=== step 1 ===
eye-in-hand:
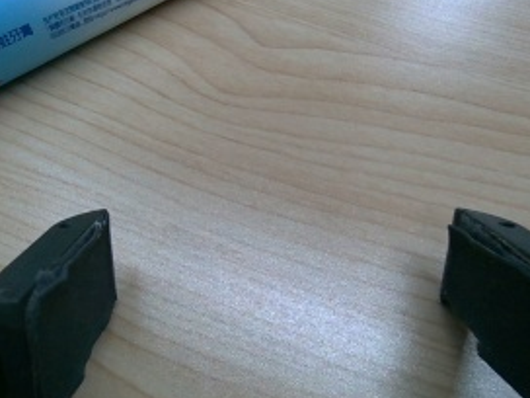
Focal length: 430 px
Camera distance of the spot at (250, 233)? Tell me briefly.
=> It's roughly 11.2 cm from the lens.
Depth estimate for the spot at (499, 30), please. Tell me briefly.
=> I'd say 15.5 cm.
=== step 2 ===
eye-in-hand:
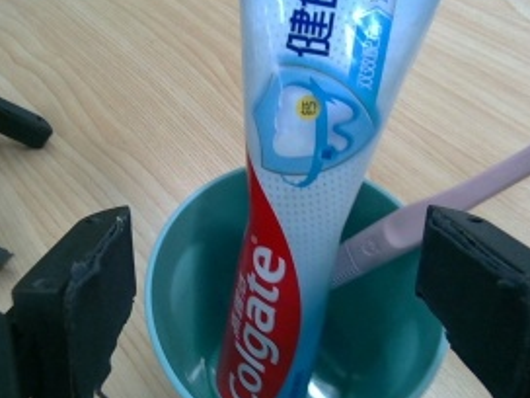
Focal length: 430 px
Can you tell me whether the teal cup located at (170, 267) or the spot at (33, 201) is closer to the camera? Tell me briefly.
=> The nearer one is the teal cup located at (170, 267).
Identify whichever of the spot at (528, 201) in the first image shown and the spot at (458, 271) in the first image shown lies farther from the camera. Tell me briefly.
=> The farther one is the spot at (528, 201) in the first image shown.
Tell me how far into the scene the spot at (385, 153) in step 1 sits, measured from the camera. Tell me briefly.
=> Roughly 12.7 cm from the viewpoint.
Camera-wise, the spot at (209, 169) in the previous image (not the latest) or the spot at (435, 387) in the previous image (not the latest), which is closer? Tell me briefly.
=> Closer: the spot at (435, 387) in the previous image (not the latest)
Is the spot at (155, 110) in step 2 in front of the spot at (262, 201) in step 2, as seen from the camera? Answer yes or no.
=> no
